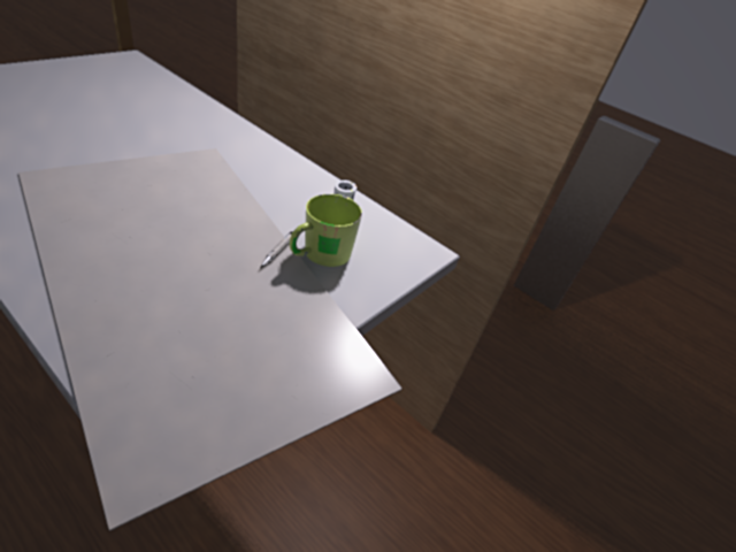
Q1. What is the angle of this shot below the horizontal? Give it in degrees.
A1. ~41 deg

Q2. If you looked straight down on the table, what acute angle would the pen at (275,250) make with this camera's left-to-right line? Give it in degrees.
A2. ~68 deg

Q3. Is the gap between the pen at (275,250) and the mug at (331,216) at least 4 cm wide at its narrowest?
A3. No

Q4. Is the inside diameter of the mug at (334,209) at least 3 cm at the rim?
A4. Yes

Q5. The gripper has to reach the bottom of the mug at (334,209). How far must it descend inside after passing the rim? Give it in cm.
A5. ~7 cm

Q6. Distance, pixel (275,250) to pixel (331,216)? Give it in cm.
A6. ~10 cm

